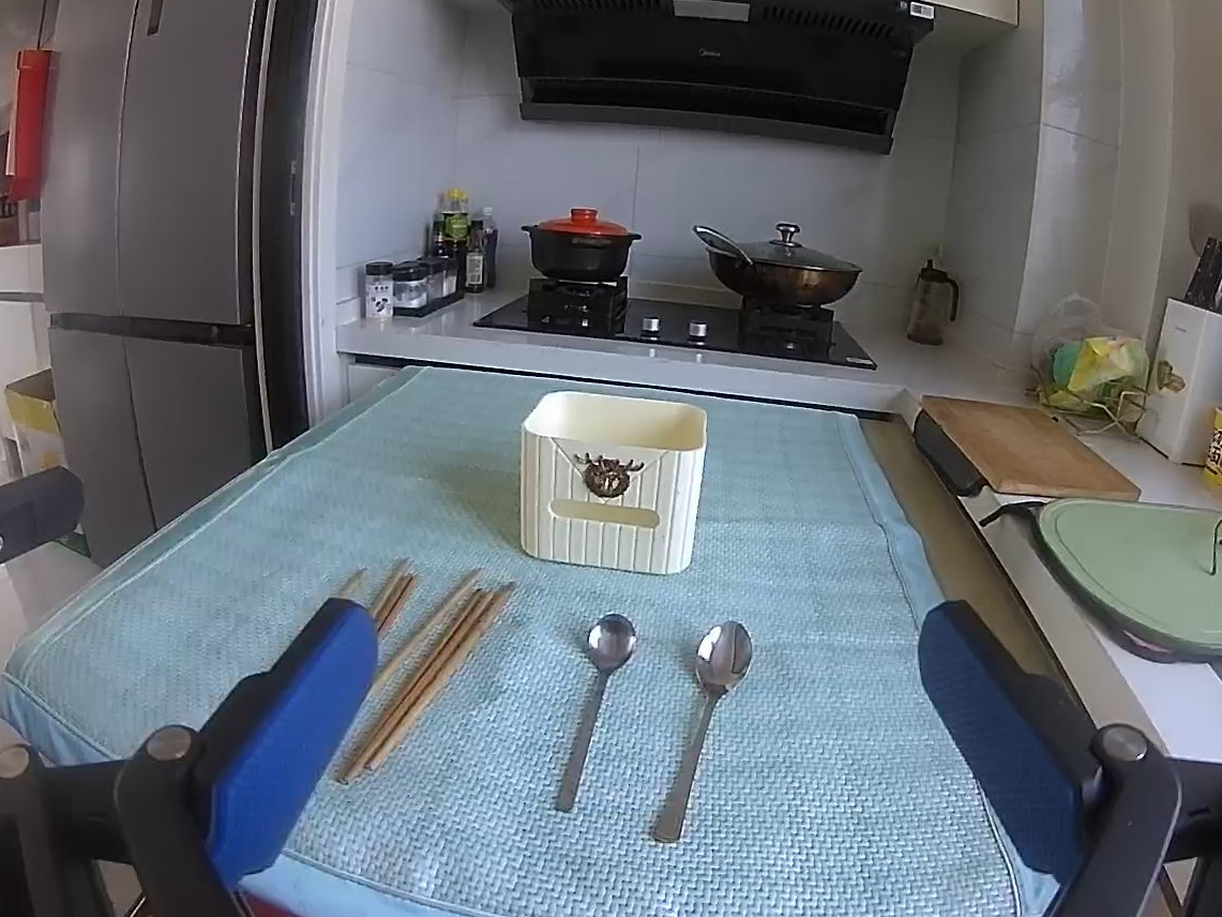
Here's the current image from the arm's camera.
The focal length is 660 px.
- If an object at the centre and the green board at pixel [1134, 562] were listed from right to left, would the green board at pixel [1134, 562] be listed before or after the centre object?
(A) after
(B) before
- (B)
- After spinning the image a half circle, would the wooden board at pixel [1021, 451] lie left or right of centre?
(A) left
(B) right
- (A)
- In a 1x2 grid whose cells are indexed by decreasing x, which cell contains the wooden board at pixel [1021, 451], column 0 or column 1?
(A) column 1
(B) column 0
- (B)
